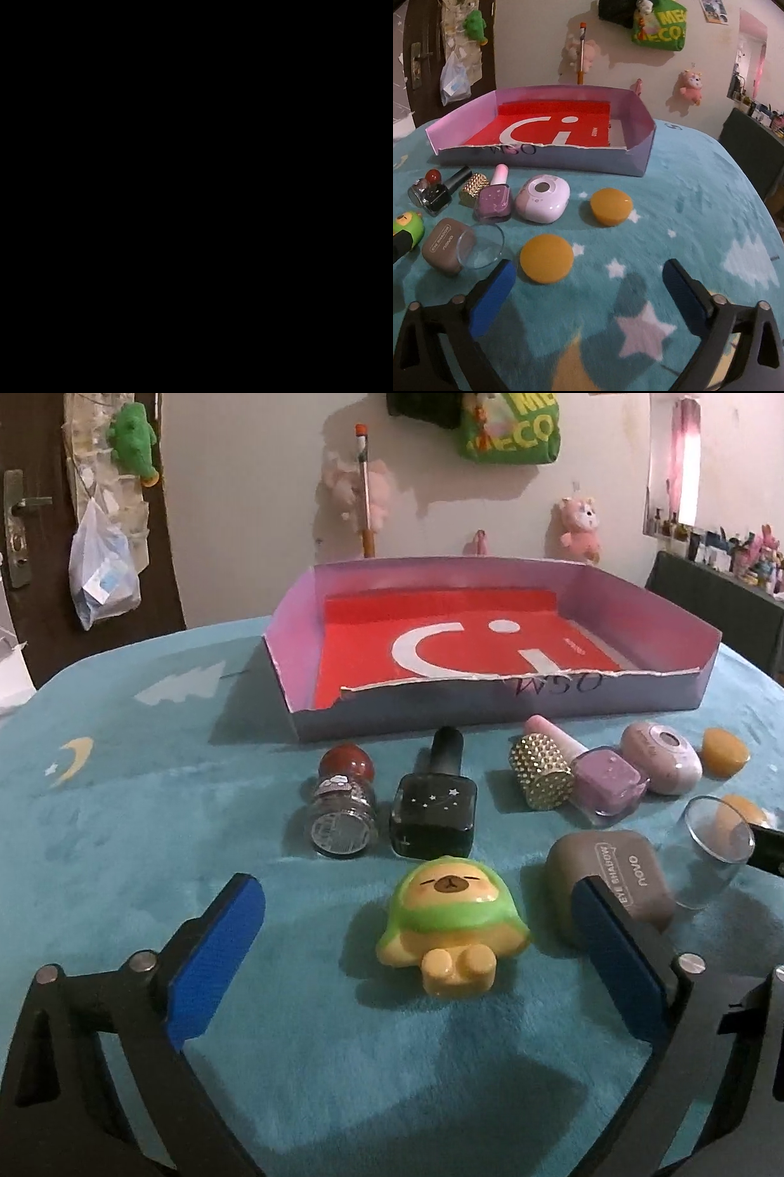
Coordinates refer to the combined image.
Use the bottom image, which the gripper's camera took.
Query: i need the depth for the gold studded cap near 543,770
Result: 17.1 cm
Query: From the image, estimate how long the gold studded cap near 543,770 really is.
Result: 3.8 cm
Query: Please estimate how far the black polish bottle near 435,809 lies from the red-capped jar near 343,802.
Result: 3.7 cm
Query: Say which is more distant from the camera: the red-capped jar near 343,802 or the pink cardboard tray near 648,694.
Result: the pink cardboard tray
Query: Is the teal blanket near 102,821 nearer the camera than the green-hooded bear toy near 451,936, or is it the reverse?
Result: the green-hooded bear toy
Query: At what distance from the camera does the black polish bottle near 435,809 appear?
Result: 15.7 cm
